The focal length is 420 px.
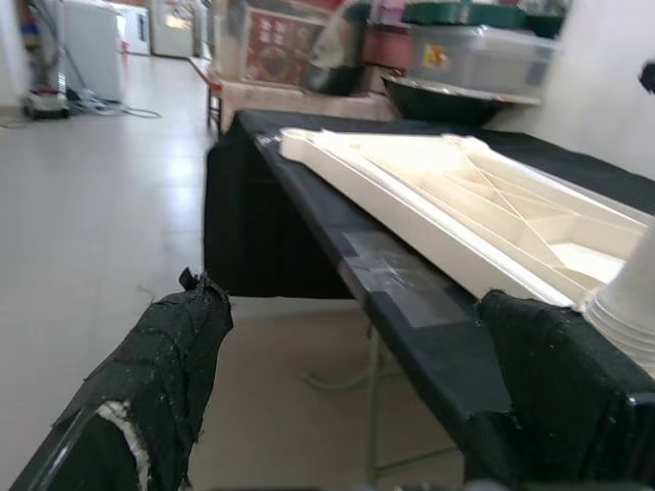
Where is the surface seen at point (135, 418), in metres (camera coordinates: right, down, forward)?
(-0.029, 0.025, 0.061)

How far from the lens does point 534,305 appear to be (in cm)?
8.6

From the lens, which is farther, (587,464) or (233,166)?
(233,166)

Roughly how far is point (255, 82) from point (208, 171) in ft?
1.199

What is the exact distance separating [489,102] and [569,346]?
1.065 metres

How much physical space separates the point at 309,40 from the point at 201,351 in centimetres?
123.2

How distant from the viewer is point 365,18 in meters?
1.231

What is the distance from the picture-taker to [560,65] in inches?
40.47

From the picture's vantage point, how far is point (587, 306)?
28.5 centimetres

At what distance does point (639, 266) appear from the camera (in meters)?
0.245

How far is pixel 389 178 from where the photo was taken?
480 mm

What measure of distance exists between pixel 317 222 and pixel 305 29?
35.37 inches

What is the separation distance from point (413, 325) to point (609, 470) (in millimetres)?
251

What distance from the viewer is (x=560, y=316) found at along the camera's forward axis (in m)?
0.079

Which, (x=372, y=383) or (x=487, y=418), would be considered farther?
(x=372, y=383)

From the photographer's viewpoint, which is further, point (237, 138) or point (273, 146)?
point (237, 138)

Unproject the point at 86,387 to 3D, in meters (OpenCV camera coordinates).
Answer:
(-0.038, 0.022, 0.064)

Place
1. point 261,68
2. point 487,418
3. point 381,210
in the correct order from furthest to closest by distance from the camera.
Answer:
point 261,68 → point 381,210 → point 487,418

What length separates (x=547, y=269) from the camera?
0.340m

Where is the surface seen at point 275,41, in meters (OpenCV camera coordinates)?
(-0.152, -0.559, 1.130)

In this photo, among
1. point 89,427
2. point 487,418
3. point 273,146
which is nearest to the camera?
point 89,427

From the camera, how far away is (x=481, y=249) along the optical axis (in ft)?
1.180

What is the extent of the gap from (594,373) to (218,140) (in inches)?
36.50
